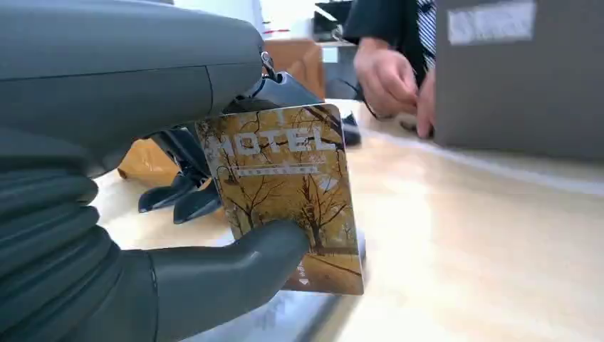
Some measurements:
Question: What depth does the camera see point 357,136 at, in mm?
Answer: Point 357,136 sits 424 mm from the camera.

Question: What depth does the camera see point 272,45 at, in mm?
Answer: Point 272,45 sits 361 mm from the camera.

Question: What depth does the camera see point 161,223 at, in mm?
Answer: Point 161,223 sits 284 mm from the camera.

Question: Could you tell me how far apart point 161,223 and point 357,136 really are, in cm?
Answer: Straight-line distance, point 161,223 to point 357,136: 26.6 cm.

